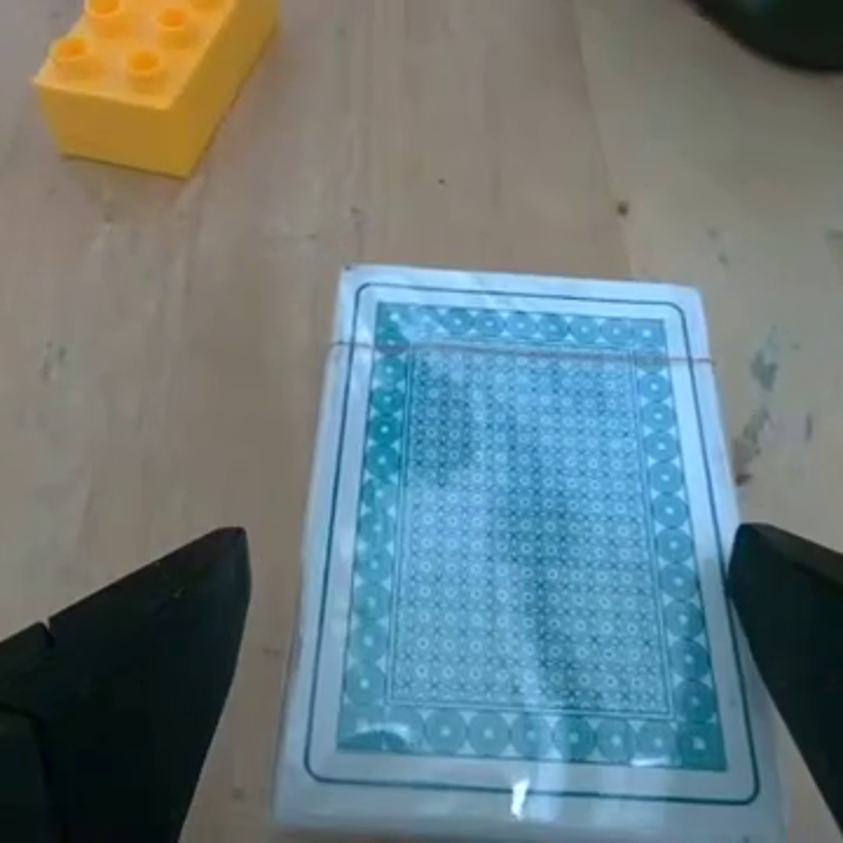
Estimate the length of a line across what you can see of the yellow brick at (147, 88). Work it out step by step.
Physical span ≈ 4.5 cm
Edge pixels: (38, 88), (237, 88)
Span in pixels = 237 - 38 = 199 px
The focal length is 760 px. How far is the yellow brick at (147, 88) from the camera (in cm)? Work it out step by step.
Distance = focal length * physical span / span in pixels = 760 * 4.5 / 199 = 17.2 cm
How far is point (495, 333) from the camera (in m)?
0.131
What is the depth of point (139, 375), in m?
0.147
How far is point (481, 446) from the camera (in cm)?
12.1
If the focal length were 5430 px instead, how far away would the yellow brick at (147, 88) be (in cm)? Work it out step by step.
Distance = focal length * physical span / span in pixels = 5430 * 4.5 / 199 = 122.8 cm
